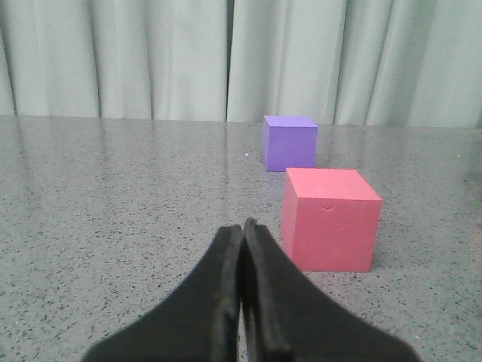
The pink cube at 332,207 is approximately 3.0 inches in width.
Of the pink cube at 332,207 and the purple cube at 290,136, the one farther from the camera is the purple cube.
